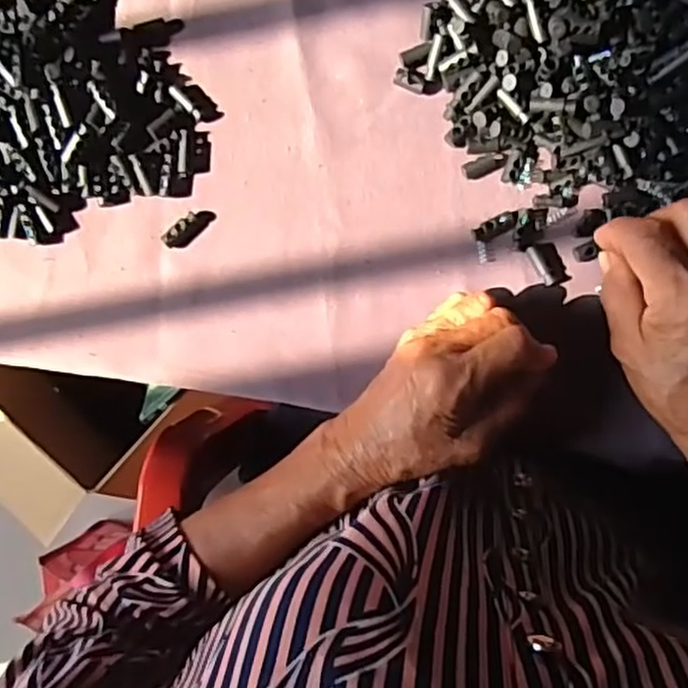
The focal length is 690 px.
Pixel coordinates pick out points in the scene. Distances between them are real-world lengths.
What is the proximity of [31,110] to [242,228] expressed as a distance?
0.13 m

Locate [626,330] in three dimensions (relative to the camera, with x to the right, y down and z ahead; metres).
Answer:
(0.140, -0.007, 0.340)

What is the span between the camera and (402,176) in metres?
0.40

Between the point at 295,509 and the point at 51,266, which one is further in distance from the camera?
the point at 51,266

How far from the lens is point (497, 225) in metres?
0.39

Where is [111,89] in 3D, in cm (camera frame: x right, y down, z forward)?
(-13.1, -14.3, 39.0)

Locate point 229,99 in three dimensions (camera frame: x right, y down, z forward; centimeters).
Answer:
(-6.7, -14.3, 40.5)

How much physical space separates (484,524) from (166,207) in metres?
0.25

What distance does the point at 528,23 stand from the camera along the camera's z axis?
371 millimetres

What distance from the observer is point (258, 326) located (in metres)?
0.41

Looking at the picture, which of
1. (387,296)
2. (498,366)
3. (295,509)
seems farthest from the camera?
(387,296)

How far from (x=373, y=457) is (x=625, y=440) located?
0.15 metres

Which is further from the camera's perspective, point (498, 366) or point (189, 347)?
point (189, 347)

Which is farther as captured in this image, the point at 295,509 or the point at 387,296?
the point at 387,296

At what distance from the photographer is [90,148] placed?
0.39 metres

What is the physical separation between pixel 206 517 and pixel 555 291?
0.23 metres

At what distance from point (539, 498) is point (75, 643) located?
248 millimetres

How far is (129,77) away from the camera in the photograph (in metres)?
0.40

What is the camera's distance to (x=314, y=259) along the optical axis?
1.327ft

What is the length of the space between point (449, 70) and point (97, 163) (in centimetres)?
20.6

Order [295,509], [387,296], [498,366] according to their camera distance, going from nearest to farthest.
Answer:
1. [498,366]
2. [295,509]
3. [387,296]

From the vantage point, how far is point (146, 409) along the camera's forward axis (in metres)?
0.77

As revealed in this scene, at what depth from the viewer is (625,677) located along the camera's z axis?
0.24m
